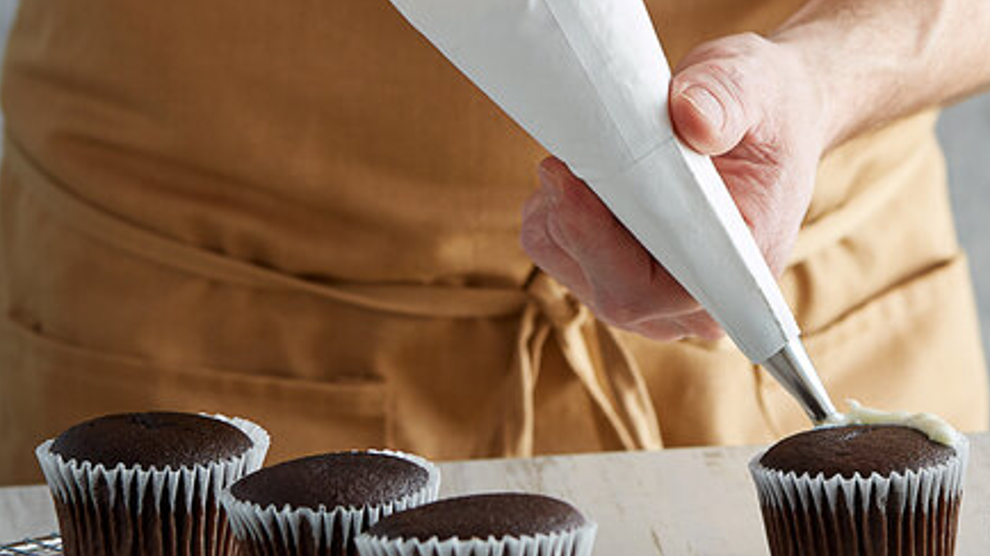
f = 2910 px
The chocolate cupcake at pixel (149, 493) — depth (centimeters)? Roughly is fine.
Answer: That's 92 centimeters.
